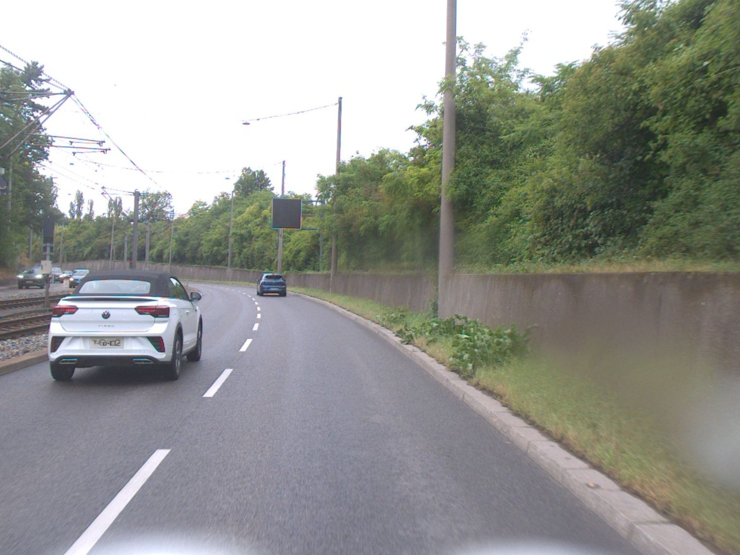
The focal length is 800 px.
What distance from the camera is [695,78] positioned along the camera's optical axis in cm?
985

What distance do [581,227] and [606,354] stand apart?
5.30 m

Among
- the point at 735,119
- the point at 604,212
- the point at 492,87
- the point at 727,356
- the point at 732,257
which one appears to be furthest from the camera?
the point at 492,87

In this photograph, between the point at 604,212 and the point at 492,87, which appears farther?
the point at 492,87

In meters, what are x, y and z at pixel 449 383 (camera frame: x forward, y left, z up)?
(11.42, -1.12, -1.43)

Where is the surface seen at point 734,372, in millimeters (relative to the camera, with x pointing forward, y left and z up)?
(6894, -3087, -768)

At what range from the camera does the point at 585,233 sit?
14525 millimetres

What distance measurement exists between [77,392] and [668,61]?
28.9 feet

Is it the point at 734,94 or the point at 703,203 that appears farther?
the point at 703,203

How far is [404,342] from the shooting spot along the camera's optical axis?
16762 mm

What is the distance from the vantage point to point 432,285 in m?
22.4

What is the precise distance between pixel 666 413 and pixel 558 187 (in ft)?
27.8

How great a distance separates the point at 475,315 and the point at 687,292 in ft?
30.4

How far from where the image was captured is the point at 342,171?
159ft

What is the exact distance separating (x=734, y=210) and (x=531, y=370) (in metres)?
2.99

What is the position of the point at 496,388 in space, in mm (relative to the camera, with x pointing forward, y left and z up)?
(9887, -1554, -1292)

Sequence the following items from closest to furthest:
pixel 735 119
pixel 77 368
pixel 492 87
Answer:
pixel 735 119
pixel 77 368
pixel 492 87

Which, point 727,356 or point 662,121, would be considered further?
point 662,121

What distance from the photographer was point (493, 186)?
20010 mm

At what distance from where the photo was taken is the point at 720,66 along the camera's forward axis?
9087mm

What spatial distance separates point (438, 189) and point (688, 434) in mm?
16822

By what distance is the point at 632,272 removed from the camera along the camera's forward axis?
925cm

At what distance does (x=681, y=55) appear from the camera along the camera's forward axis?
10.1 metres
